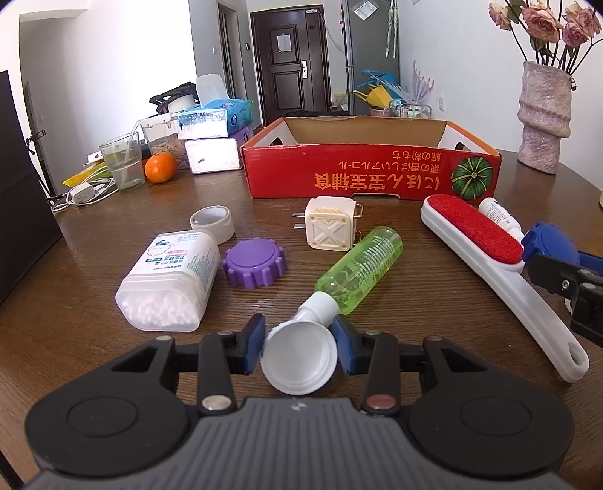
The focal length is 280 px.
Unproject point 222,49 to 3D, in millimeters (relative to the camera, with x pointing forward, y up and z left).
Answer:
(2741, 2508, 958)

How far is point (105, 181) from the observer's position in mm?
558

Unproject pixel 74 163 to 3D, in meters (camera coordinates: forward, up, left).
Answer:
(2.763, 1.191, 3.048)

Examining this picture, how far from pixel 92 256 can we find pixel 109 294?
0.106m

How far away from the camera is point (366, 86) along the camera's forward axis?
2.335m

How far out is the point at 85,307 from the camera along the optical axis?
0.219 m

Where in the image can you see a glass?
(123, 162)

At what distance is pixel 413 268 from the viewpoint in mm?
229

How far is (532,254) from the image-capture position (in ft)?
0.433

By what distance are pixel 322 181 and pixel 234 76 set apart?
3939mm

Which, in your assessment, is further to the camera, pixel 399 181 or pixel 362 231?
pixel 399 181

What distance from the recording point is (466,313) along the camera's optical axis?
0.182m

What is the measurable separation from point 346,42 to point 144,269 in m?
3.084

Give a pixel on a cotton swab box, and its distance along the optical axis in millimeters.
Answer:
(170, 281), 177 millimeters

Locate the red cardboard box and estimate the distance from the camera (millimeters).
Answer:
(371, 173), 319 millimeters

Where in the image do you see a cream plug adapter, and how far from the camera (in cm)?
[332, 228], 24.6 cm

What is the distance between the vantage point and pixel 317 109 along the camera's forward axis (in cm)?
428.4

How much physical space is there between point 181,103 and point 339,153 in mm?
376

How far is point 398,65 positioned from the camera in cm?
236.3

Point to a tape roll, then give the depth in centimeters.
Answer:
(213, 223), 27.1 centimeters

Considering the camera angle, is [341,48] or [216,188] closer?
[216,188]

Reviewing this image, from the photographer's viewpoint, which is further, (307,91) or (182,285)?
(307,91)

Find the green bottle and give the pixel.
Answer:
(360,270)
